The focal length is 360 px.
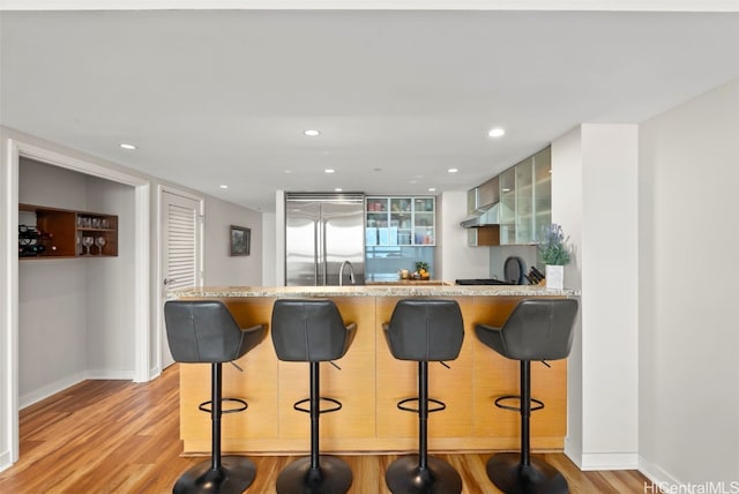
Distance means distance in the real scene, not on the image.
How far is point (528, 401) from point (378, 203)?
3.69m

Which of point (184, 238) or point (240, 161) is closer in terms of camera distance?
point (240, 161)

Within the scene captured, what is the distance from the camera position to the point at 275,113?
2105 millimetres

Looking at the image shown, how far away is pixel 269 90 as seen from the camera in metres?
1.79

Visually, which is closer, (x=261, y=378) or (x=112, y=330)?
(x=261, y=378)

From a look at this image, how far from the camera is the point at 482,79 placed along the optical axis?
1.67 metres

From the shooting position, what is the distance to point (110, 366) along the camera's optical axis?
3.80 meters

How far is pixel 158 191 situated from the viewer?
400 cm

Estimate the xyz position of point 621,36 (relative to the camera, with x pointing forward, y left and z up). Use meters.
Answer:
(1.33, -0.92, 0.77)

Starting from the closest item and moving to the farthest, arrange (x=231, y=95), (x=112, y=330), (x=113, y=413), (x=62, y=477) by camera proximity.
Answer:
(x=231, y=95) → (x=62, y=477) → (x=113, y=413) → (x=112, y=330)

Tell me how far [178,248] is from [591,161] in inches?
170

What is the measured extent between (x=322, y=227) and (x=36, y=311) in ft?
9.92

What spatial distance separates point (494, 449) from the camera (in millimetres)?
2490

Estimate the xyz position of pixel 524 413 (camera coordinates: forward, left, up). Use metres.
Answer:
(2.17, -0.92, -0.99)

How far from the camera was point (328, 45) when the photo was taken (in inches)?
54.7

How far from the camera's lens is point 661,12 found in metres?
1.20

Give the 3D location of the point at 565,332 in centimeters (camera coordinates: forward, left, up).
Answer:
(201, -108, -48)

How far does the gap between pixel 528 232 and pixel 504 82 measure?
5.51 feet

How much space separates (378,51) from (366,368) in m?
1.93

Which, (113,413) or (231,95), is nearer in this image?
(231,95)

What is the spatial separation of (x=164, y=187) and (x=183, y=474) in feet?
9.95

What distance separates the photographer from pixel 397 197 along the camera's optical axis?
5.42m

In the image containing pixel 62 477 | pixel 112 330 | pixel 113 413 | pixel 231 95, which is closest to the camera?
pixel 231 95
